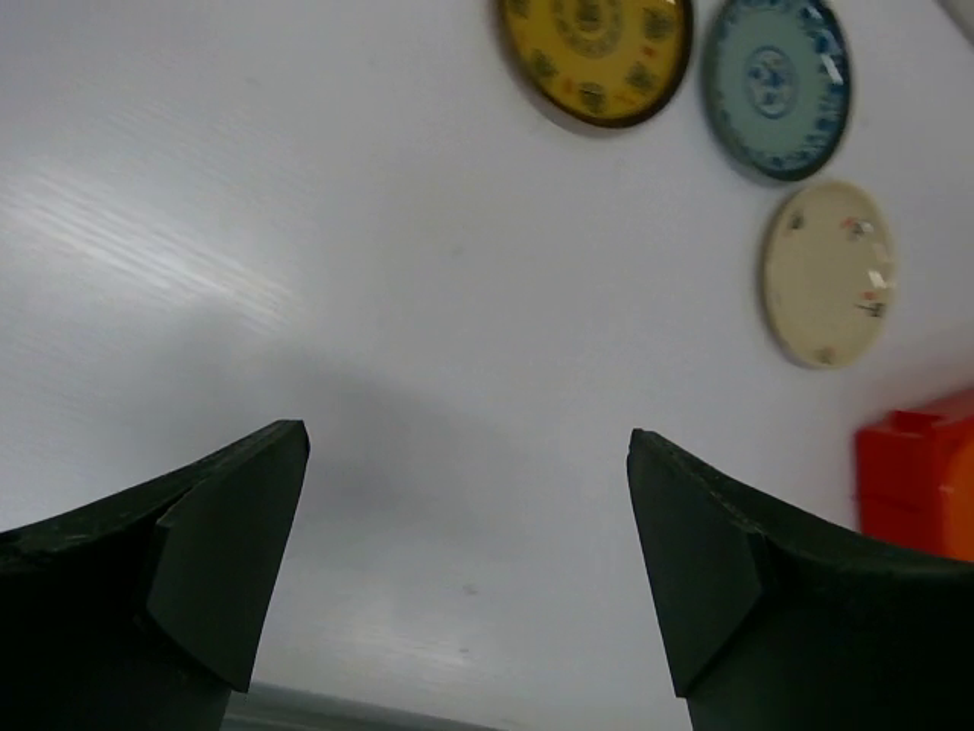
### Pick the one closer to the gripper's fingertips: the yellow-brown patterned plate @ (x=606, y=60) or the beige plate @ (x=830, y=258)?
the yellow-brown patterned plate

### Ignoring horizontal offset, is the blue-grey patterned plate @ (x=776, y=57) down or up from the beige plate @ (x=830, y=258) in the frame?
up

### Left or right: which way does the blue-grey patterned plate @ (x=776, y=57) travel to reach the yellow-brown patterned plate @ (x=606, y=60) in this shot?
left

### gripper goes 20 cm forward, fingertips short of the blue-grey patterned plate @ (x=776, y=57)? Yes or no?
yes

